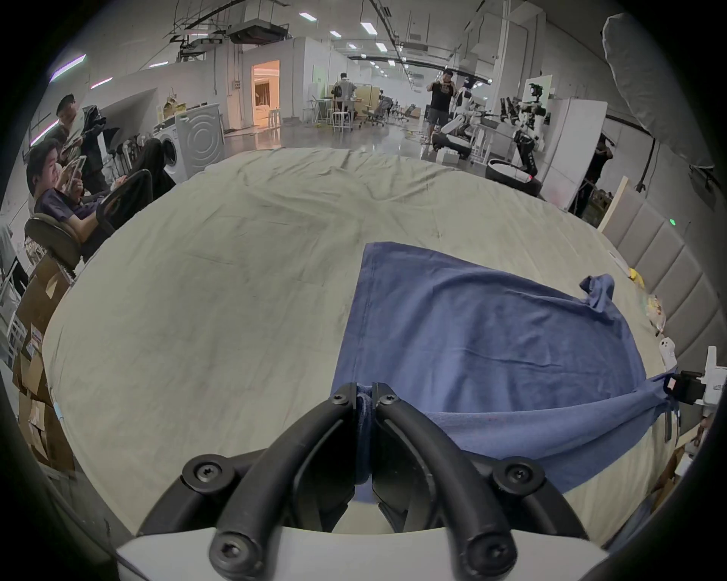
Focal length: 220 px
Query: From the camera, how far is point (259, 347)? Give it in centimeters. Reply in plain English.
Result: Point (259, 347) sits 20.2 centimetres from the camera.
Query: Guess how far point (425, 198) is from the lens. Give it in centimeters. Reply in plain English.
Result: Point (425, 198) lies at roughly 47.4 centimetres from the camera.
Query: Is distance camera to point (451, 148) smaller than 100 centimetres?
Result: No
